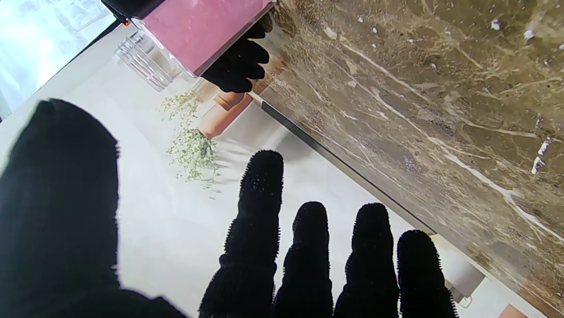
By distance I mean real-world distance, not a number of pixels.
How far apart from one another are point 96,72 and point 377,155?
40.20 inches

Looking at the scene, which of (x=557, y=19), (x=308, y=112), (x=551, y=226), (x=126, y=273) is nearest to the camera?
(x=557, y=19)

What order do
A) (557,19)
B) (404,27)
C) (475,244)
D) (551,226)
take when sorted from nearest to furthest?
(557,19), (404,27), (551,226), (475,244)

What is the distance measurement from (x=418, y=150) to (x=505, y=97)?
0.119m

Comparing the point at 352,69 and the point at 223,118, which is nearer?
the point at 352,69

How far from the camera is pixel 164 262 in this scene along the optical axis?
64.4cm

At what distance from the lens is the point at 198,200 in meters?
0.697

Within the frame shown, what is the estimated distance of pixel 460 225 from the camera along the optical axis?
33.5cm

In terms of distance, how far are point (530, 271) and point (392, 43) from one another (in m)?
0.292

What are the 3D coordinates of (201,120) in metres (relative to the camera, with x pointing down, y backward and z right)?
(-0.103, -0.788, -0.218)

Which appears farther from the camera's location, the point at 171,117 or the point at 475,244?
the point at 171,117

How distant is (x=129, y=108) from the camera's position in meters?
0.876

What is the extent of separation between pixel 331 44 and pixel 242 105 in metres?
0.547

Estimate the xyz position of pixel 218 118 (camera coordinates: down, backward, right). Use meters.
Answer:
(-0.107, -0.776, -0.171)

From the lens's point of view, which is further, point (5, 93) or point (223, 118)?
point (5, 93)

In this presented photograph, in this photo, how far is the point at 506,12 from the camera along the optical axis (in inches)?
4.99

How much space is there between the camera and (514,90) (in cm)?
15.2

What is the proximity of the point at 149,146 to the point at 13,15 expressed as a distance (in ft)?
6.938

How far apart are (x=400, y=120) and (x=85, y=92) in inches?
41.45

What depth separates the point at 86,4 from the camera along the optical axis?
1889mm

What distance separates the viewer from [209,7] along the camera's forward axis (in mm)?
231

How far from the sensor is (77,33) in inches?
71.93

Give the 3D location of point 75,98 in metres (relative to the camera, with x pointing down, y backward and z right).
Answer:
(-0.199, -0.961, -0.684)
